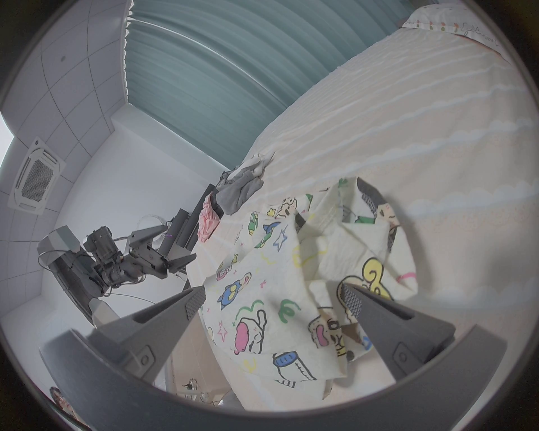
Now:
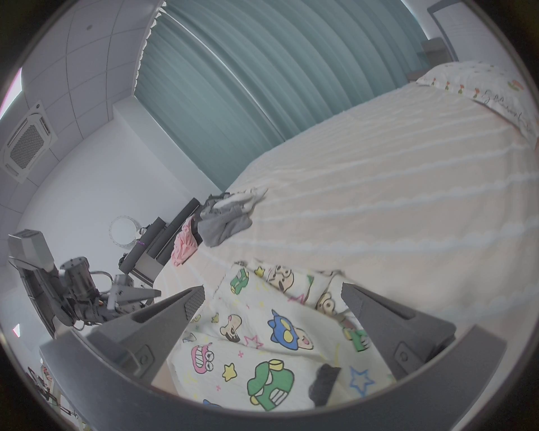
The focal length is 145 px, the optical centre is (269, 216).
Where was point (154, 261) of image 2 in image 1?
[184, 250]
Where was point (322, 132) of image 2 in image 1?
[319, 90]
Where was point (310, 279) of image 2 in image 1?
[310, 198]
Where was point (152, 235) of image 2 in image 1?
[178, 226]
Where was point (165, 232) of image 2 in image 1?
[190, 221]
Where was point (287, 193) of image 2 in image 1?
[290, 149]
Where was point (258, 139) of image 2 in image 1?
[261, 111]
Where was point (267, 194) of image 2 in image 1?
[275, 156]
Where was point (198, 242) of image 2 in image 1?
[219, 215]
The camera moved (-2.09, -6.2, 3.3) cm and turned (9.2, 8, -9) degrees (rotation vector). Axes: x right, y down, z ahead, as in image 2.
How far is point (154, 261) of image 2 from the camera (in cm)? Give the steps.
Same point in image 1: (184, 250)
Lens distortion: too large to triangulate
Estimated depth ≈ 179.1 cm
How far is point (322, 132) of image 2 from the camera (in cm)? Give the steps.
Same point in image 1: (319, 90)
Lens distortion: too large to triangulate
Estimated depth ≈ 68.9 cm
